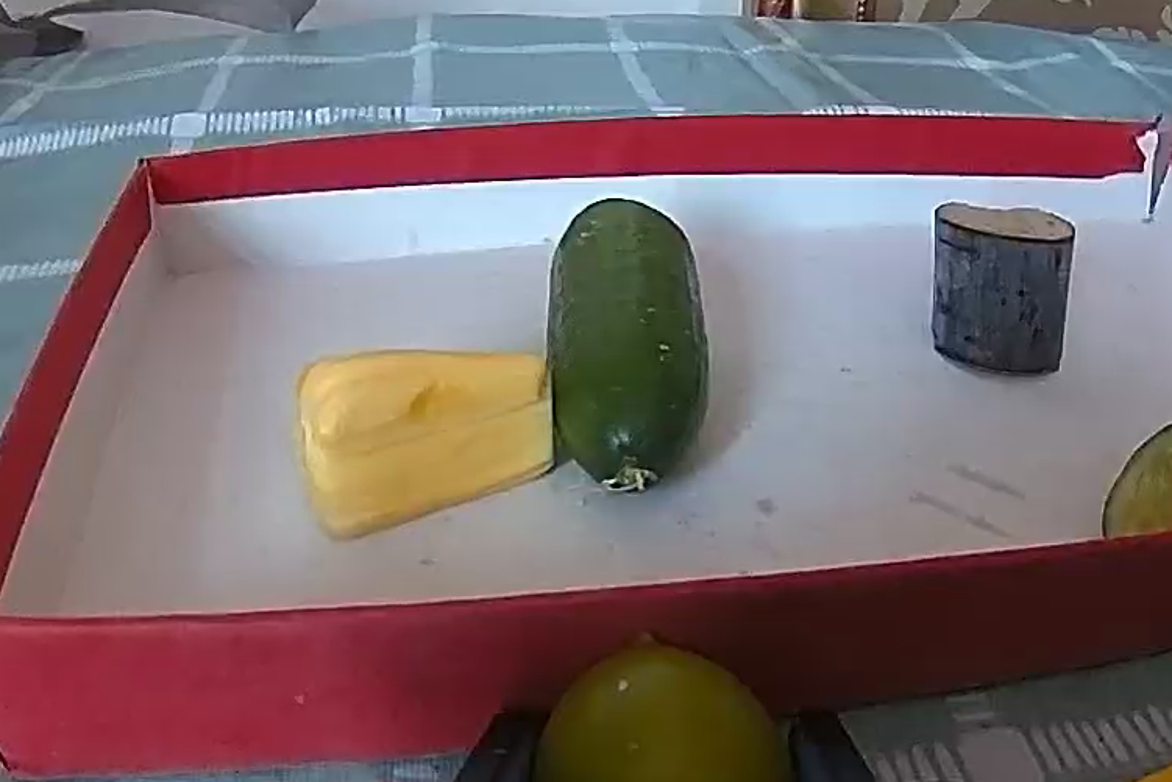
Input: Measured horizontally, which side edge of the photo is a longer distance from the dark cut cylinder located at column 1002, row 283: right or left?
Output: Left.
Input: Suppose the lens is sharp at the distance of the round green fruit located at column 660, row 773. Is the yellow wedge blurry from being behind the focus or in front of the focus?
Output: Behind the focus.
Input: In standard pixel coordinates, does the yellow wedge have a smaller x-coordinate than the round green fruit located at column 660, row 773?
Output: Yes.
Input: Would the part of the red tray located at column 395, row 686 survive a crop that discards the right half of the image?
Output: Yes.
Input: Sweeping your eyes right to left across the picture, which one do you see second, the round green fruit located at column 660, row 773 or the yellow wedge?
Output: The yellow wedge.
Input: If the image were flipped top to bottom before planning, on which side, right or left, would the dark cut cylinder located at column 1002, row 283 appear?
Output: Right.
